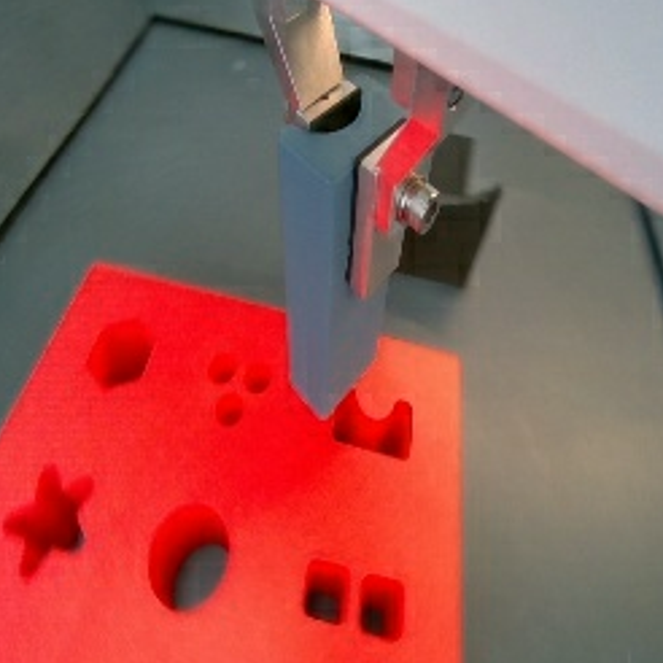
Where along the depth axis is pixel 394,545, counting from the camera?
Its depth is about 7.7 inches.
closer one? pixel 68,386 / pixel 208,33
The nearer one is pixel 68,386.
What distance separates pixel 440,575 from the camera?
7.6 inches from the camera.
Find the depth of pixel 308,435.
The camera is 8.5 inches from pixel 308,435.
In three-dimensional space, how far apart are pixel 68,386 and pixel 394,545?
Just about 7.0 inches.
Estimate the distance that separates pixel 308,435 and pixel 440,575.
Somewhere around 3.1 inches.
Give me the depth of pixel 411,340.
It's roughly 12.2 inches from the lens.
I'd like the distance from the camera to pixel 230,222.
It's roughly 13.8 inches from the lens.
